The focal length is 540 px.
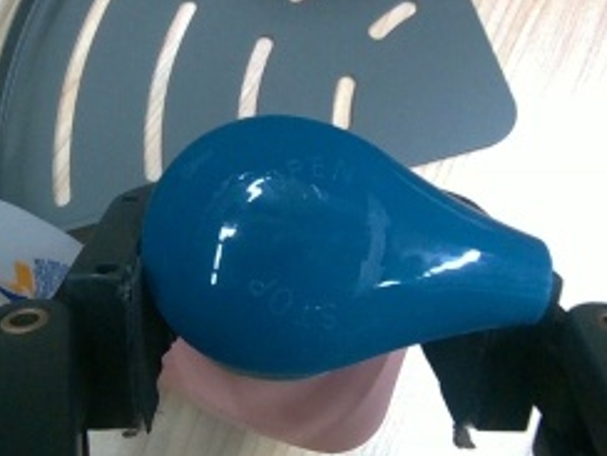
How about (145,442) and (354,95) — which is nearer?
(145,442)

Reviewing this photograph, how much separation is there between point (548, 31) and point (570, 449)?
211mm

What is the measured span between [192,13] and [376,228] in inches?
7.82

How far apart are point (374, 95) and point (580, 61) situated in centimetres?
8.7

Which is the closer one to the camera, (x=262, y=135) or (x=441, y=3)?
(x=262, y=135)

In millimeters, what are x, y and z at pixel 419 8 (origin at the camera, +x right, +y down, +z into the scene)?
(50, -96, 239)

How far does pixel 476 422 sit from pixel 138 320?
0.178 feet

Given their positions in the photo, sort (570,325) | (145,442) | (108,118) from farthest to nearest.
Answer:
(108,118) → (145,442) → (570,325)

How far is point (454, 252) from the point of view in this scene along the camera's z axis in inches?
3.08

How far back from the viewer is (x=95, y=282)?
0.239ft

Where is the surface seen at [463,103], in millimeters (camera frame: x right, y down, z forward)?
(65, -52, 230)

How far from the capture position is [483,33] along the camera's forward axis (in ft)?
0.778

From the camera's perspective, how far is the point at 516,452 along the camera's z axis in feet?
0.676

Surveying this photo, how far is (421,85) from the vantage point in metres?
0.232

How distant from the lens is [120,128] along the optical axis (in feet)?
0.740

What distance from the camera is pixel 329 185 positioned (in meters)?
0.077

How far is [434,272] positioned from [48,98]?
0.209m

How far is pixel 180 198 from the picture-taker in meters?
0.079

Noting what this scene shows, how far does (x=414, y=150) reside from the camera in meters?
0.226

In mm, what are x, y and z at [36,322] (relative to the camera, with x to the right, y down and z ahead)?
(-37, 13, 70)

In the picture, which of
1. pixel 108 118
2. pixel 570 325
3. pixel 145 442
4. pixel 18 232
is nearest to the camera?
pixel 570 325

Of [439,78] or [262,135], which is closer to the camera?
[262,135]
